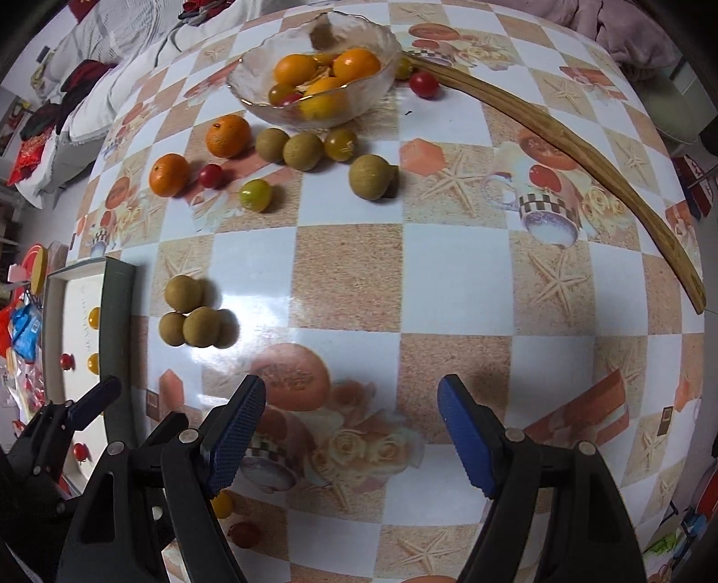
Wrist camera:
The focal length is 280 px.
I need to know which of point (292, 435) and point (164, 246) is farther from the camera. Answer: point (164, 246)
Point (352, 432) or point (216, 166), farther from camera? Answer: point (216, 166)
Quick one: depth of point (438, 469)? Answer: 13.7 cm
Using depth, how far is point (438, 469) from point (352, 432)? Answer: 5.7 cm
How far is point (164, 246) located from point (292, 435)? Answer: 18.2 cm
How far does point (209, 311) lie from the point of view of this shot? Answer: 15.8 cm
